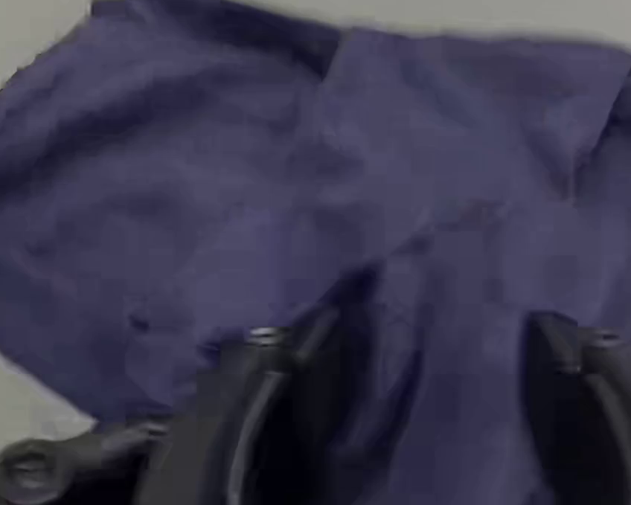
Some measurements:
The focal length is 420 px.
Compared to pixel 146,345, how much farther from the lens is pixel 605,30? Give it in m. No need to be exact. Tell me briefly. Looks like 0.11 m.
In terms of depth, which comes first from the camera: pixel 295,71 or pixel 216,145? Tell me briefly. Pixel 216,145.
Note to self: check how much farther pixel 613,15 is from the camera than pixel 201,221. Give it in m. No need to be exact. Tell me briefly. Just about 0.09 m.
camera to pixel 524,17 distance pls
Give it in m. No need to be exact. Tell me briefly. 0.29 m.
Distance from pixel 216,145 to pixel 295,71? Give it in m. No need to be exact. Tell me briefly. Approximately 0.09 m.
how far is pixel 146,345 from pixel 605,30 in real life
Give it in m. No need to be exact. Tell me briefly. roughly 0.38 m
